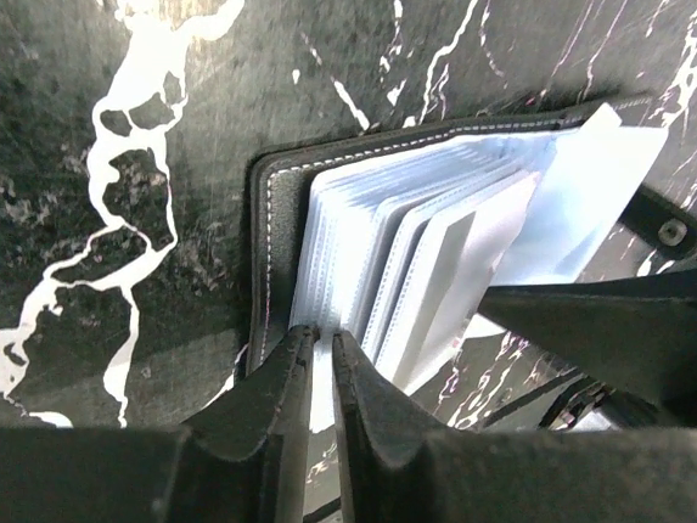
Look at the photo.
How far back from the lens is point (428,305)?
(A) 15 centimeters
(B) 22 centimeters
A
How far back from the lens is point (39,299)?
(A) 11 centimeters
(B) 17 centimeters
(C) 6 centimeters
A
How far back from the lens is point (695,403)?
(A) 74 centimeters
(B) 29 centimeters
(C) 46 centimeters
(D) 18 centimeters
D
